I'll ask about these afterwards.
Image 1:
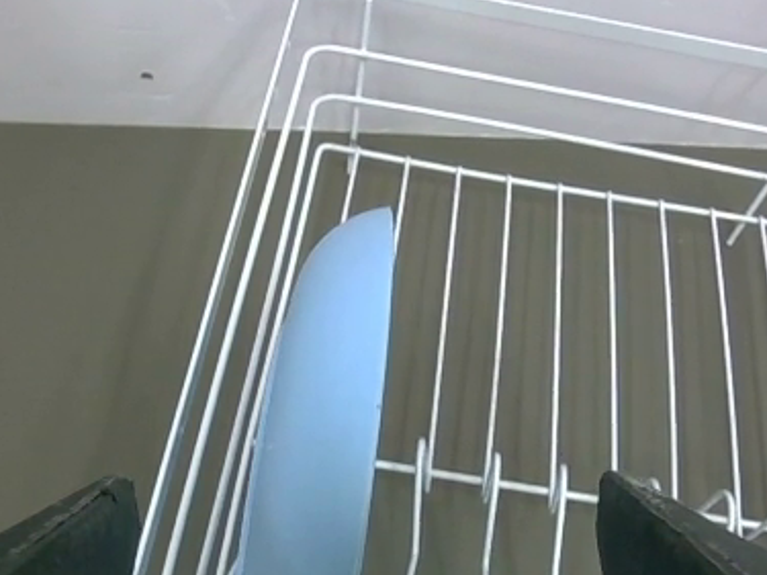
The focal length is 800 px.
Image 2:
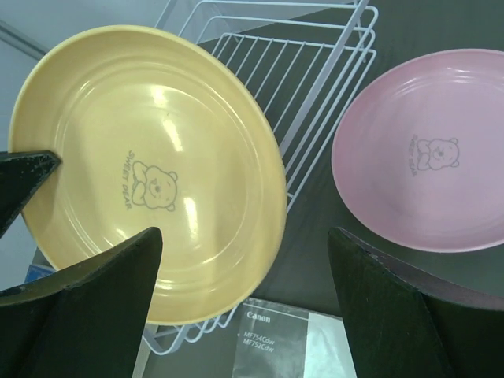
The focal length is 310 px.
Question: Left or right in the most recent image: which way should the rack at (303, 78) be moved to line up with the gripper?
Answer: Left

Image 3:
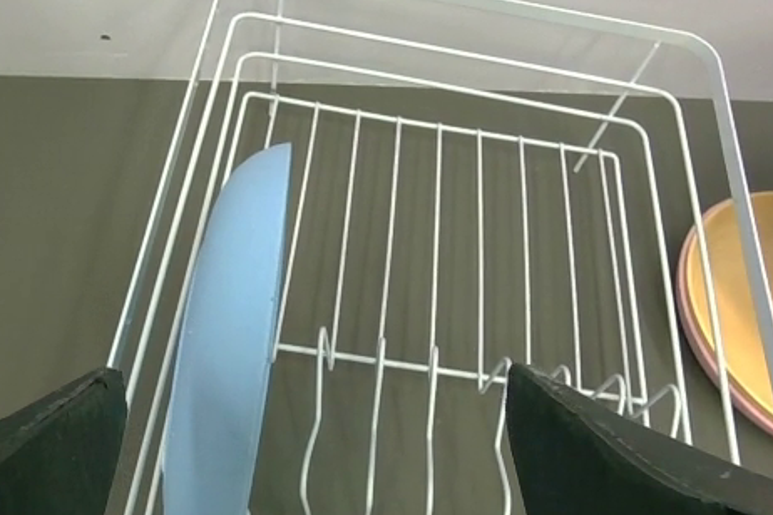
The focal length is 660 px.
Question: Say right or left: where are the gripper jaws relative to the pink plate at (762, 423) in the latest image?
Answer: Left

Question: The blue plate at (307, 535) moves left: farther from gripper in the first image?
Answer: Yep

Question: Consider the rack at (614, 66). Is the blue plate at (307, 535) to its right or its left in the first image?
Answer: Left

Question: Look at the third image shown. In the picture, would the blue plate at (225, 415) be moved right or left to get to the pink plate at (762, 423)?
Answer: Right

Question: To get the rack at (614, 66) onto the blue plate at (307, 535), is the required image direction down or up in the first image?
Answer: Down

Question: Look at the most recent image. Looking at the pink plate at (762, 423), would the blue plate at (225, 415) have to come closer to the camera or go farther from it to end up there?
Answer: Farther

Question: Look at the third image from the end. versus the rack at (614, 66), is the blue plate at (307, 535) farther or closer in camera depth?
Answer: Closer

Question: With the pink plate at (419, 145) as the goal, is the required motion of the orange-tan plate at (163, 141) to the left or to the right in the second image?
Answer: Right

